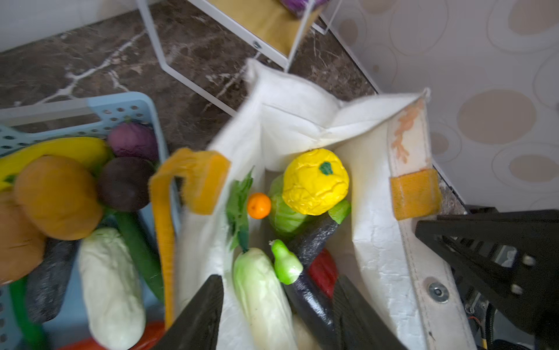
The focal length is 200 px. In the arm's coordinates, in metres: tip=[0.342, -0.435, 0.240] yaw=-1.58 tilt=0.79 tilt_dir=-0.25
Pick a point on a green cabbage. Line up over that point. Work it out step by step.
Green cabbage: pixel (286, 220)
Going straight down, the gripper lands at: (248, 262)
Offset right in the image: about 0.048 m
Offset up in the image: about 0.042 m
Image right, in the arm's axes = (cos(yaw), sin(yaw)) = (cos(-1.58), sin(-1.58)) = (-0.009, -1.000)
Image up, in the arm's axes = (-sin(yaw), cos(yaw)) = (1.000, -0.009)
Move = offset right * image right + offset up * image up = 0.048 * (-0.009, -1.000) + 0.042 * (1.000, -0.009) = (0.042, -0.048) m
Target = tip + move = (0.342, -0.435) + (0.042, -0.048) = (0.384, -0.483) m
Length of the move = sqrt(0.042^2 + (-0.048)^2) = 0.064 m
Lined up to begin with (within 0.02 m)? 0.064 >= 0.02, so no
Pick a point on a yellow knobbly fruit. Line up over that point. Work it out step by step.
Yellow knobbly fruit: pixel (315, 176)
Going straight down, the gripper lands at: (248, 262)
Offset right in the image: about 0.057 m
Offset up in the image: about 0.076 m
Image right, in the arm's axes = (cos(yaw), sin(yaw)) = (cos(-1.58), sin(-1.58)) = (-0.009, -1.000)
Image up, in the arm's axes = (-sin(yaw), cos(yaw)) = (1.000, -0.009)
Move = offset right * image right + offset up * image up = 0.057 * (-0.009, -1.000) + 0.076 * (1.000, -0.009) = (0.075, -0.058) m
Target = tip + move = (0.342, -0.435) + (0.075, -0.058) = (0.417, -0.493) m
Length of the move = sqrt(0.075^2 + (-0.058)^2) = 0.095 m
Lined up to begin with (within 0.02 m)? 0.095 >= 0.02, so no
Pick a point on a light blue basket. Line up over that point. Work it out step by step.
Light blue basket: pixel (67, 330)
Going straight down, the gripper lands at: (248, 262)
Offset right in the image: about -0.201 m
Offset up in the image: about -0.073 m
Image right, in the arm's axes = (cos(yaw), sin(yaw)) = (cos(-1.58), sin(-1.58)) = (-0.009, -1.000)
Image up, in the arm's axes = (-sin(yaw), cos(yaw)) = (1.000, -0.009)
Move = offset right * image right + offset up * image up = -0.201 * (-0.009, -1.000) + (-0.073) * (1.000, -0.009) = (-0.071, 0.202) m
Target = tip + move = (0.342, -0.435) + (-0.071, 0.202) = (0.271, -0.233) m
Length of the move = sqrt((-0.071)^2 + 0.202^2) = 0.214 m
Lined up to begin with (within 0.02 m)? 0.214 >= 0.02, so no
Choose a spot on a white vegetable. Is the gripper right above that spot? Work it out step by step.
White vegetable: pixel (111, 287)
Going straight down, the gripper lands at: (248, 262)
Offset right in the image: about -0.143 m
Offset up in the image: about -0.023 m
Image right, in the arm's axes = (cos(yaw), sin(yaw)) = (cos(-1.58), sin(-1.58)) = (-0.009, -1.000)
Image up, in the arm's axes = (-sin(yaw), cos(yaw)) = (1.000, -0.009)
Move = offset right * image right + offset up * image up = -0.143 * (-0.009, -1.000) + (-0.023) * (1.000, -0.009) = (-0.022, 0.143) m
Target = tip + move = (0.342, -0.435) + (-0.022, 0.143) = (0.320, -0.292) m
Length of the move = sqrt((-0.022)^2 + 0.143^2) = 0.145 m
Lined up (within 0.02 m)? 0.145 >= 0.02, so no
